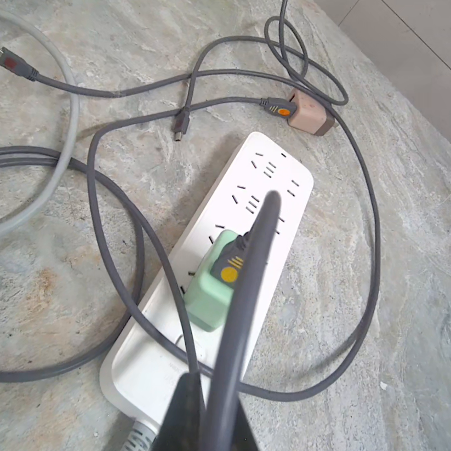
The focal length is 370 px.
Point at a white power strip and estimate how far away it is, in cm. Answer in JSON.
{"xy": [142, 371], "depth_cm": 19.3}
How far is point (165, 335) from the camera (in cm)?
21.1
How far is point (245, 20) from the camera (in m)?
0.461
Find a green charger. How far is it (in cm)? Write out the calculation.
Position in the image: (207, 298)
Endpoints: (198, 326), (230, 230)
Size in pixels = sqrt((230 - 198)^2 + (326 - 230)^2) = 101 px
Real size ≈ 5.5 cm
Distance = focal length * real size / size in pixels = 370 * 5.5 / 101 = 20.1 cm
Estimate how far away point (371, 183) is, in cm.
40.4
